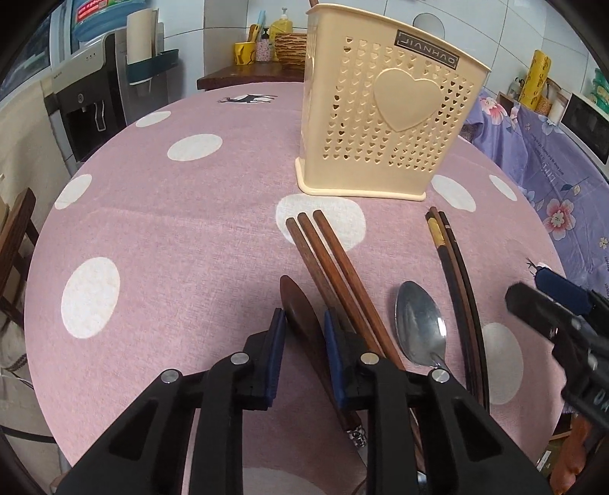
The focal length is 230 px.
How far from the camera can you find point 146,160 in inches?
8.42

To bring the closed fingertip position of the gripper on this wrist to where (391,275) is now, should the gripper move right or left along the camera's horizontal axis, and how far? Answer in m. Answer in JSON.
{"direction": "right", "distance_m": 0.060}

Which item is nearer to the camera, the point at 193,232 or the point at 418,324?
the point at 418,324

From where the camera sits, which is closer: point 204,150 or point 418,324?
point 418,324

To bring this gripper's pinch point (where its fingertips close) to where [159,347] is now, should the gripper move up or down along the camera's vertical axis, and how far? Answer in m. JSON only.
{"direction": "down", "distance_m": 0.018}

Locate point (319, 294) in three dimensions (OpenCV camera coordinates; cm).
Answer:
(0.9, 2.4, 14.1)

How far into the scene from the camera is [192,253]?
0.486ft

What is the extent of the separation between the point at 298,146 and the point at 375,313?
20.3cm

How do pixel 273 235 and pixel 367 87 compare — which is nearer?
pixel 367 87

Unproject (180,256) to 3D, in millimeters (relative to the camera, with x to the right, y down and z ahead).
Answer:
(-86, 1, 145)

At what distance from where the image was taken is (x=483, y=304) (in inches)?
5.77

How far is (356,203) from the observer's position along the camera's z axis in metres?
0.195

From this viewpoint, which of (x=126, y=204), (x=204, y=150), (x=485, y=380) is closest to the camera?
(x=485, y=380)

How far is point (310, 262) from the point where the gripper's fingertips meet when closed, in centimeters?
3.5

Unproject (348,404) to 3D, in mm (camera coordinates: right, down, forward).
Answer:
(14, 48, 63)

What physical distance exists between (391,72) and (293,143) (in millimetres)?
158

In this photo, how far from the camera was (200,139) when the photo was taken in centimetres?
24.5

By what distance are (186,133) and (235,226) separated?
202 mm

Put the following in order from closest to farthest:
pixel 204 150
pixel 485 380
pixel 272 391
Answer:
1. pixel 272 391
2. pixel 485 380
3. pixel 204 150

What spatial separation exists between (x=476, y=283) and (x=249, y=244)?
0.186m

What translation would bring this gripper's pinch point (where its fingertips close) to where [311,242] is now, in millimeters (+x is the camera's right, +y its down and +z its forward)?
(5, -44, 29)

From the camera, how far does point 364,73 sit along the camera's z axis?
110 millimetres

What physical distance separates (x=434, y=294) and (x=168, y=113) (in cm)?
47.2

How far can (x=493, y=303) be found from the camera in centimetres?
14.8

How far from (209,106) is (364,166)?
0.326m

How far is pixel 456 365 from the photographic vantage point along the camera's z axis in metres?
0.117

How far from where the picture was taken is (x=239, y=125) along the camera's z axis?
0.273 metres
